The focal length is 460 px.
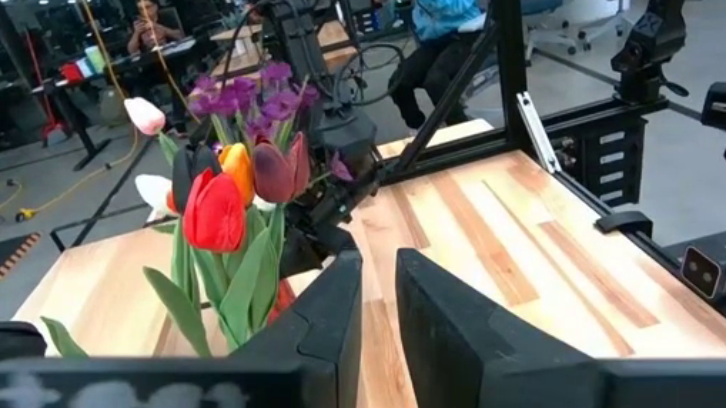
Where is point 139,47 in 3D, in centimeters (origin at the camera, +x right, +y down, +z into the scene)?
(-189.0, -131.6, 373.8)

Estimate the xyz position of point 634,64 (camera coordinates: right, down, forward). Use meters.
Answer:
(0.484, -0.250, 0.839)

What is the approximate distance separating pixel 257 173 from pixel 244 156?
21 mm

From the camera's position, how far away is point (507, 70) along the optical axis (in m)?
0.80

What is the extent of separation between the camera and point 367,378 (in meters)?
0.50

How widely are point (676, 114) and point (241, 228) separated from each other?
3.13 meters

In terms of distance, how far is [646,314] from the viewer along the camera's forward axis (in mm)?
497

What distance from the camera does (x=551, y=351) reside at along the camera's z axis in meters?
0.06

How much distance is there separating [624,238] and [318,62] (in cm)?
45.4

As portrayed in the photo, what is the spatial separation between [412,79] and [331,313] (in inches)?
102.82

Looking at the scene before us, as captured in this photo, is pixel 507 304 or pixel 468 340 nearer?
pixel 468 340

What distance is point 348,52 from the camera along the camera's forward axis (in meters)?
1.99

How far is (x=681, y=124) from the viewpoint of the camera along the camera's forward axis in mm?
2606

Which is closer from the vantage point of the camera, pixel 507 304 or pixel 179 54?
pixel 507 304

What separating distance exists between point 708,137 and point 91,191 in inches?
156.65

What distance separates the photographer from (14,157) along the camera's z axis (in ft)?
15.32

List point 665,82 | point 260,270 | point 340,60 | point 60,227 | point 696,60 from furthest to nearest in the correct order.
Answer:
point 696,60
point 60,227
point 340,60
point 665,82
point 260,270

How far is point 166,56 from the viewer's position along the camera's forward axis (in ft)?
11.82

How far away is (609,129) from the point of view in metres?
0.87

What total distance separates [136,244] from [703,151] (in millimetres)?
2651

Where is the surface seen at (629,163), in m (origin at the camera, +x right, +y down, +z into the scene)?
(0.511, -0.079, 0.907)

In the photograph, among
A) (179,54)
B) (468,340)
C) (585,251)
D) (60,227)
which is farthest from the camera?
(179,54)

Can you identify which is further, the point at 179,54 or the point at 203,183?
the point at 179,54
